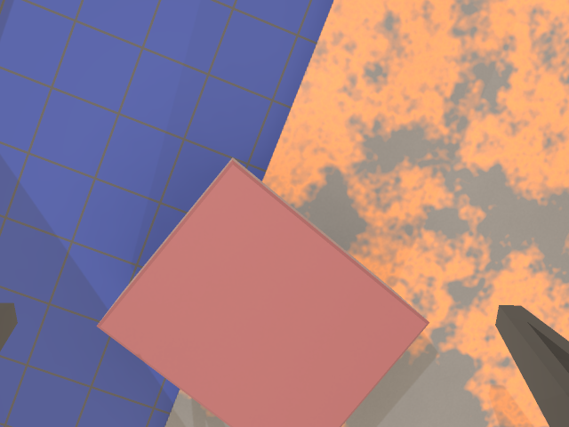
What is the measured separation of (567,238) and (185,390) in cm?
13.1

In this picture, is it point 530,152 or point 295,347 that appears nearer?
point 295,347

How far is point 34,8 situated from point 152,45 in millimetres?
36

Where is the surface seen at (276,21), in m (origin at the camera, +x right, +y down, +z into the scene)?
(-0.002, -0.059, 0.184)

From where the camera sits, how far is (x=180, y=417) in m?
0.192

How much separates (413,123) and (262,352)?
0.086 m

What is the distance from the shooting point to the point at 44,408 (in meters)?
0.191

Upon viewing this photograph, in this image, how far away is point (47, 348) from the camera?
18.9 centimetres

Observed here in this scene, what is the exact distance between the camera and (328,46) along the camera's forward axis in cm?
18.3

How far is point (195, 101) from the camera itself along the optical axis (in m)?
0.184

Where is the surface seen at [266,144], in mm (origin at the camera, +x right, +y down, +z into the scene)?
(-6, -22, 188)

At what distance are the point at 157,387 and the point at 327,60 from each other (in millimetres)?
117

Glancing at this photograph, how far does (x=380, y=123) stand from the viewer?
0.613 feet

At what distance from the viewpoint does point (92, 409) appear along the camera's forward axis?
19.2 centimetres

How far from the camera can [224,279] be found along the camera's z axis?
0.151 meters

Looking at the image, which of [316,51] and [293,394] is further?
[316,51]
